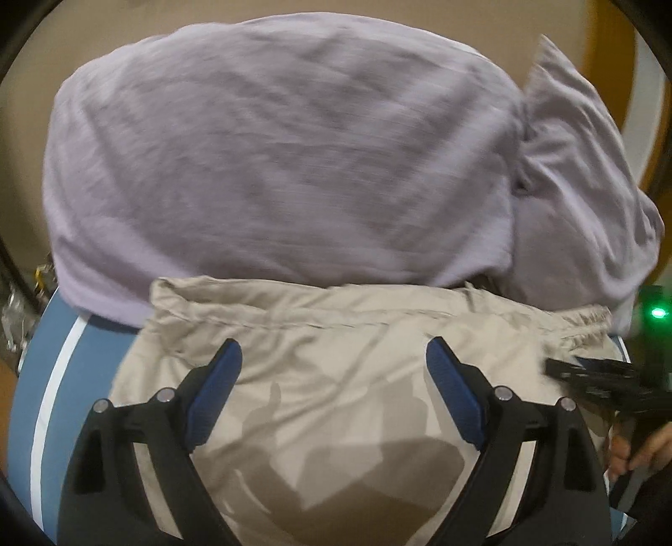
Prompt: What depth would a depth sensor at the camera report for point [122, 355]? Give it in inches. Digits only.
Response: 8.1

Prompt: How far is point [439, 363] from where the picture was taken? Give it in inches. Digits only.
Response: 3.9

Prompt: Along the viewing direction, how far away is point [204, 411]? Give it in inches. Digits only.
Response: 2.8

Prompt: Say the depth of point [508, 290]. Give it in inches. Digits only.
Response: 10.7

